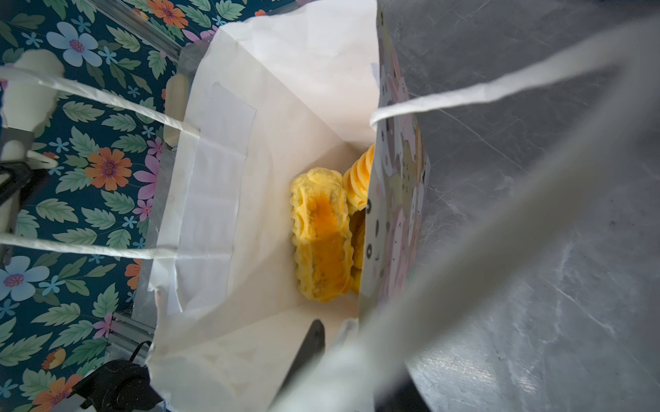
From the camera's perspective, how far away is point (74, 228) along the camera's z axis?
55.5cm

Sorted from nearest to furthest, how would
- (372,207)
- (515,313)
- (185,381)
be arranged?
(372,207), (185,381), (515,313)

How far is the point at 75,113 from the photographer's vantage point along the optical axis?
0.552 m

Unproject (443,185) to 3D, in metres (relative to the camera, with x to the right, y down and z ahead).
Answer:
(0.143, -0.017, 0.334)

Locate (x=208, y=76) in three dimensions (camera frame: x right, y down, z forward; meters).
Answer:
(-0.092, -0.078, 0.157)

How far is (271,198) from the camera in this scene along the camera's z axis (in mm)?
222

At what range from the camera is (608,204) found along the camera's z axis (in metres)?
0.260

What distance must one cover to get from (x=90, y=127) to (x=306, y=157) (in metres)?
0.685

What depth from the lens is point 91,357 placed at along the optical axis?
0.583 m

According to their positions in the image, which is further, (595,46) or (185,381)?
(595,46)

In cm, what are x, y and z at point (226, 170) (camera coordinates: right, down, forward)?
(-9.0, -2.1, 17.6)

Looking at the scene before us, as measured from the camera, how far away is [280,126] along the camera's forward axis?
0.215m

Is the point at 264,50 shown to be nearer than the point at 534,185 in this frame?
Yes

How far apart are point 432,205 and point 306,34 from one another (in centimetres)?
26.9

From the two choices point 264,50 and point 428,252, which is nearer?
point 264,50

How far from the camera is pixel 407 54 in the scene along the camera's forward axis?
390 millimetres

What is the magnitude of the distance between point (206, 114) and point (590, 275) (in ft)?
1.331

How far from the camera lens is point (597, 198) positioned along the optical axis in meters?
0.265

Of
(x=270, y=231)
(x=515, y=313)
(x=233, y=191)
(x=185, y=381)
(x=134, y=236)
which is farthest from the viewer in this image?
(x=134, y=236)

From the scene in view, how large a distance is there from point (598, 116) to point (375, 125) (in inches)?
13.72

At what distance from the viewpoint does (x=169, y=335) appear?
0.469ft

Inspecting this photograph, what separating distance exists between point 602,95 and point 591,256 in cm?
18.3

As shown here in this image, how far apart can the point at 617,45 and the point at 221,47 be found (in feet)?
1.444
